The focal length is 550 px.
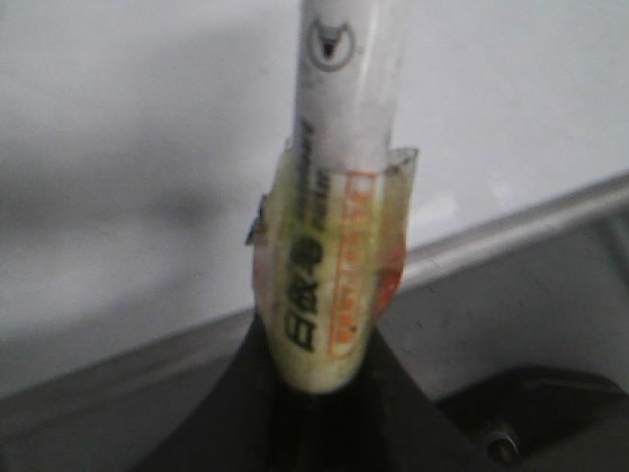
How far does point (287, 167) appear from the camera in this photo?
0.251ft

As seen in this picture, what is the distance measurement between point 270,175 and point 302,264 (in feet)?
0.32

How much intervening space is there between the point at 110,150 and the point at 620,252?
1.17 metres

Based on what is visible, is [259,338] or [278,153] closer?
[259,338]

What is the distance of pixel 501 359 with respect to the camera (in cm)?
106.5

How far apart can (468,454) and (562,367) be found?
1111mm

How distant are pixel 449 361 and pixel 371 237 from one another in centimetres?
104.2

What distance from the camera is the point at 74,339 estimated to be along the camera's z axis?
187 millimetres

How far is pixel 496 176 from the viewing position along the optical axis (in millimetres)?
203

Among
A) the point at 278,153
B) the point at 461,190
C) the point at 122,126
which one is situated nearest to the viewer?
the point at 122,126

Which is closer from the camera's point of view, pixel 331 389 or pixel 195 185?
pixel 331 389

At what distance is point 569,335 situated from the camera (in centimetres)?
108.0

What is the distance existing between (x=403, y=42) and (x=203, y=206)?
0.369 feet

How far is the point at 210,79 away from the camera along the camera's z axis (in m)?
0.14

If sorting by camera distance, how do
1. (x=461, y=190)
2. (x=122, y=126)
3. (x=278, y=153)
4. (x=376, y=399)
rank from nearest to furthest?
(x=376, y=399) → (x=122, y=126) → (x=278, y=153) → (x=461, y=190)

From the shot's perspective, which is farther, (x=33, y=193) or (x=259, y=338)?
(x=33, y=193)

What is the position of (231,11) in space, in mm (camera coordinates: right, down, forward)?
(-21, -55, 135)

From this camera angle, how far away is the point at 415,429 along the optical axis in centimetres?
7.8

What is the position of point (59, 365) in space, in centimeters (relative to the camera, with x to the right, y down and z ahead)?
(-8.7, 4.4, 19.3)

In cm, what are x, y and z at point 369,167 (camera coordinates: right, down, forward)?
(0.7, -0.9, 7.1)

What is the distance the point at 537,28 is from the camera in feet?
0.55

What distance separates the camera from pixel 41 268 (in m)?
0.17
